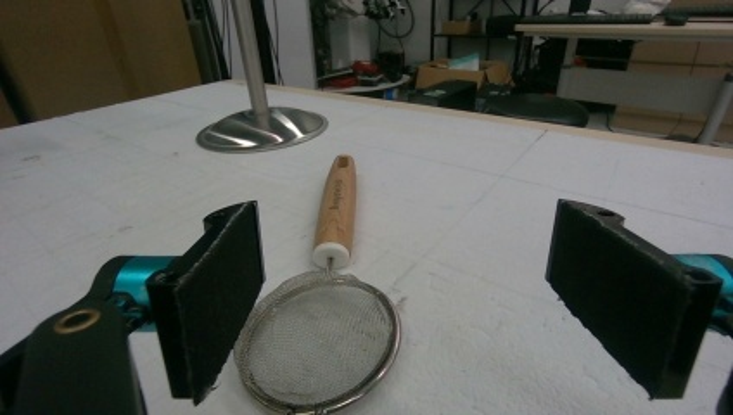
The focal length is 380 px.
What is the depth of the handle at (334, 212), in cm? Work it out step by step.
Real size ≈ 2.2 cm
Endpoints: (319, 211), (355, 214)
Apparent size = √((355 − 319)² + (214 − 211)²) = 36 px
Distance = focal length × real size ÷ apparent size = 380 × 2.2 ÷ 36 = 23.2 cm
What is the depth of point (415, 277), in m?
0.20
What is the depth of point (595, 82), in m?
1.66
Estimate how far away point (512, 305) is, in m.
0.18
